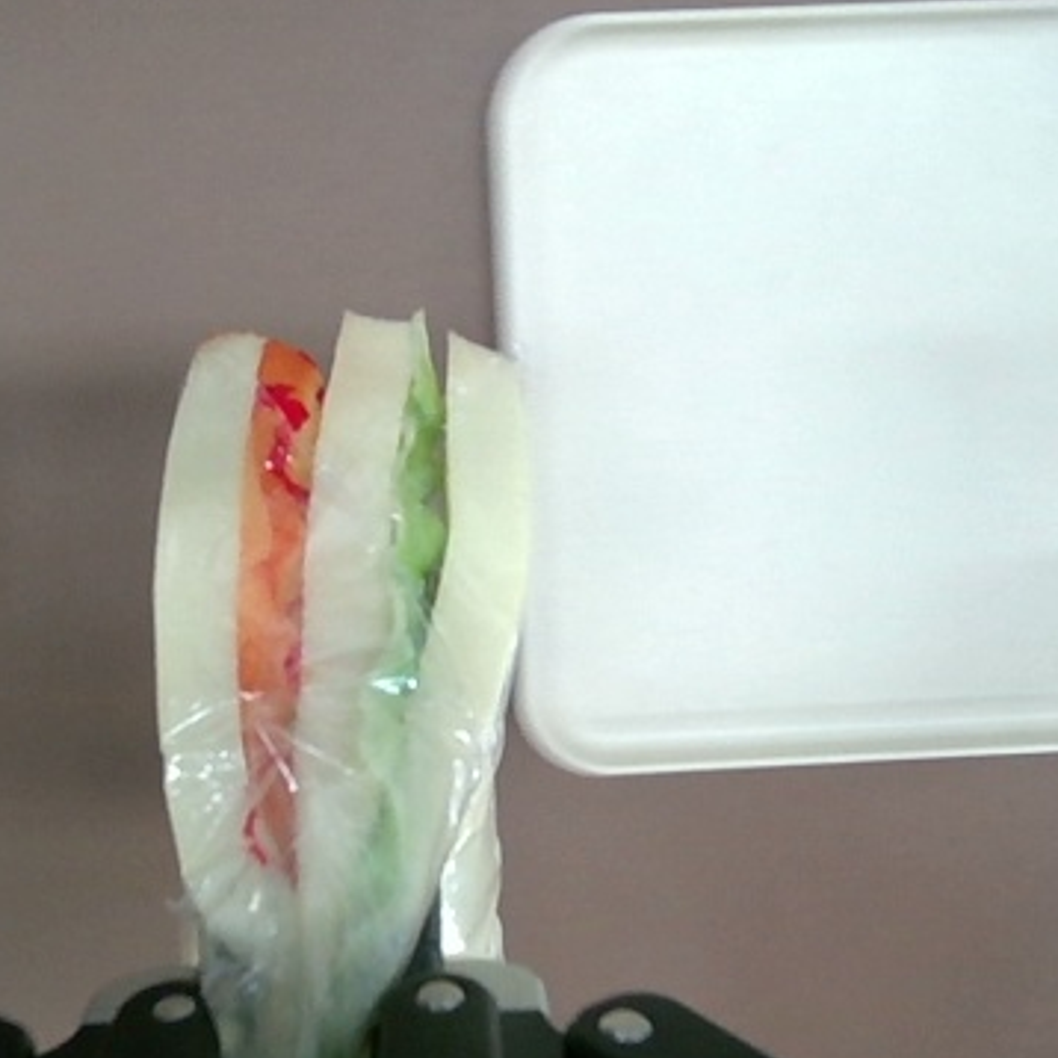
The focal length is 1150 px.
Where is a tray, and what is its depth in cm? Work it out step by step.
Position in the image: (935, 359)
Edges: (959, 3), (991, 753)
Size in the image = √((991 − 959)² + (753 − 3)²) = 751 px
Real size ≈ 27.2 cm
Depth = focal length × real size / size in the image = 1150 × 27.2 / 751 = 41.7 cm
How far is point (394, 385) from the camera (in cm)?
15.2
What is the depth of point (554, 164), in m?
0.387
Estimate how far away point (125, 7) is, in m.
0.375
